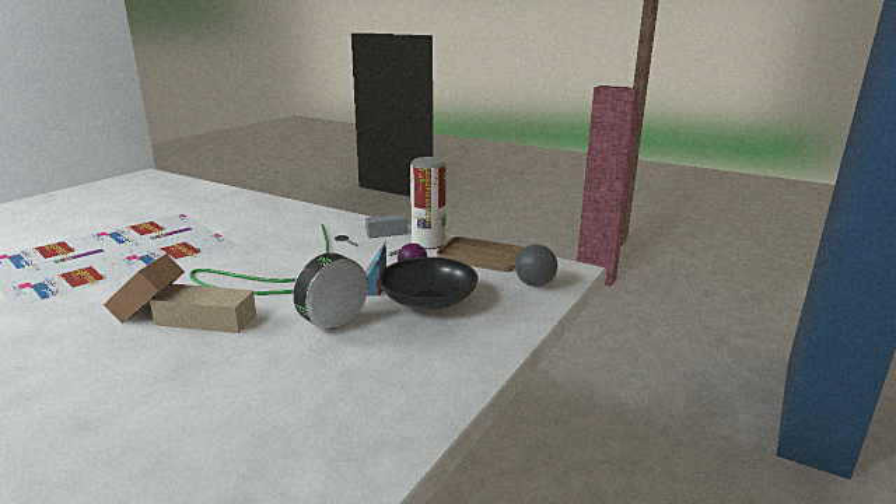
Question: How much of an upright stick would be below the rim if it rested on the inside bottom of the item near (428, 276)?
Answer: around 3 cm

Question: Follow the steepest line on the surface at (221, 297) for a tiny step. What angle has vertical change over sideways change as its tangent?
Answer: around 0°

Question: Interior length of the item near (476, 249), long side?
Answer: around 12 cm

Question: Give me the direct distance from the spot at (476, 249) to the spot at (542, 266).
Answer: around 17 cm

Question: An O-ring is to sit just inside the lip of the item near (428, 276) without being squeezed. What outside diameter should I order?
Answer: around 12 cm

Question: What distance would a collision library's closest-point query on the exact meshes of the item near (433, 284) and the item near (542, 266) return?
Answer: around 6 cm

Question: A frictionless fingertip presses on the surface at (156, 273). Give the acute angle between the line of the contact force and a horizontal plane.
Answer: around 41°

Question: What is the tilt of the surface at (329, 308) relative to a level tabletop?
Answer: around 90°

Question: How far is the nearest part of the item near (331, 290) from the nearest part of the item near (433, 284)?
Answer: around 2 cm

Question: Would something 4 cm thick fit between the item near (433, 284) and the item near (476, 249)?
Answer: yes

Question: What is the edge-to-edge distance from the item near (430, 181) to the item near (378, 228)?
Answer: around 3 cm

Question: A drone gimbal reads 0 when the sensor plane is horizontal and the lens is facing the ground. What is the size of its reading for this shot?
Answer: around 67°

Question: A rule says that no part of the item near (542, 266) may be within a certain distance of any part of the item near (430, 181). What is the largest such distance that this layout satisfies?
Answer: around 15 cm

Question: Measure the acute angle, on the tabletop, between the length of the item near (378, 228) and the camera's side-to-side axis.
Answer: around 19°

